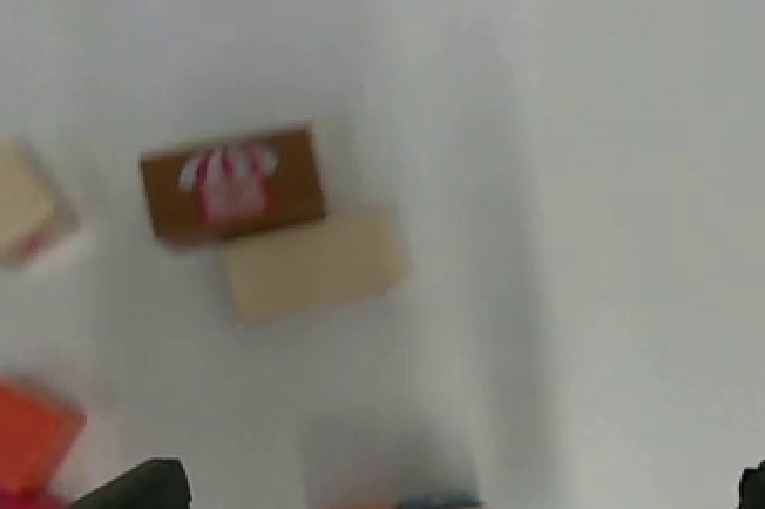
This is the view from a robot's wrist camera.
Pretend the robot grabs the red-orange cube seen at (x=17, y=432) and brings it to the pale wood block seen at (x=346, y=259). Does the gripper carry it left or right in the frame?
right
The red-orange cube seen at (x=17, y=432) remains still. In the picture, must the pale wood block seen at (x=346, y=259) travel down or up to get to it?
down
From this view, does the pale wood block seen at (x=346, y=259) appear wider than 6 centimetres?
no
